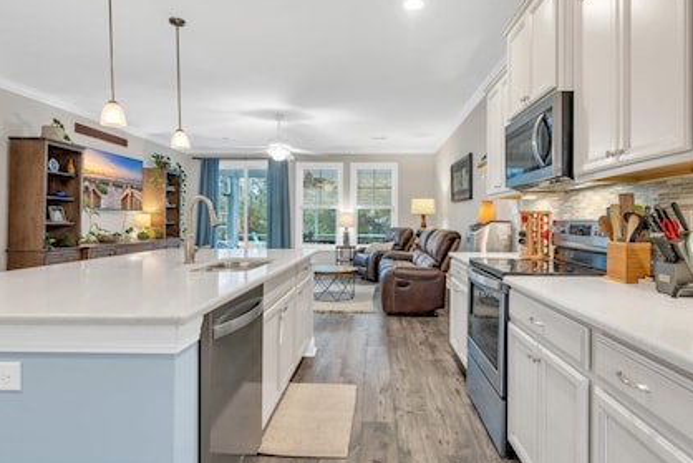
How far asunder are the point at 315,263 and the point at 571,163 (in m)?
7.18

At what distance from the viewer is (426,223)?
822 centimetres

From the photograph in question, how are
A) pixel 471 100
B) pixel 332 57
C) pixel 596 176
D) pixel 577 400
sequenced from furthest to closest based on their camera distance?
1. pixel 471 100
2. pixel 332 57
3. pixel 596 176
4. pixel 577 400

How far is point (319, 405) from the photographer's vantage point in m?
2.69

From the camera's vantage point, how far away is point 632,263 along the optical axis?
1689 millimetres

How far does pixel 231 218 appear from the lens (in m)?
9.11

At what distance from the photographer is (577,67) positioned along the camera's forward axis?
187 cm

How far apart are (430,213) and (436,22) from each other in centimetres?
487

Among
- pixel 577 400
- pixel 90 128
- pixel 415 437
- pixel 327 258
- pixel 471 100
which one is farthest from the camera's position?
pixel 327 258

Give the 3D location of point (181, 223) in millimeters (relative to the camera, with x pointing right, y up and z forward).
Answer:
(-3190, 184, 8176)

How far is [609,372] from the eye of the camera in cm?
116

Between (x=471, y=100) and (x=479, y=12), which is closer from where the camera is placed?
(x=479, y=12)

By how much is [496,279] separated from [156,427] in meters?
1.60

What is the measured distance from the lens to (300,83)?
14.9 feet

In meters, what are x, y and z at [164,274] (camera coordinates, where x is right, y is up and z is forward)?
(-0.90, -0.21, 2.10)

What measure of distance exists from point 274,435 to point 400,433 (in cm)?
70

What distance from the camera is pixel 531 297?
168 centimetres

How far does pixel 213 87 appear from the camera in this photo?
4.74 m

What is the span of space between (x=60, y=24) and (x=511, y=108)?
351 cm

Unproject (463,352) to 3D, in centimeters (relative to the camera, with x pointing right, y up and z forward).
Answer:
(88, -89, 303)

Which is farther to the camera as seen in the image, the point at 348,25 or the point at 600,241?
the point at 348,25

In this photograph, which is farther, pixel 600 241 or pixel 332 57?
pixel 332 57

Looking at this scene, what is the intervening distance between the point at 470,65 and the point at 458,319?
2.41 meters
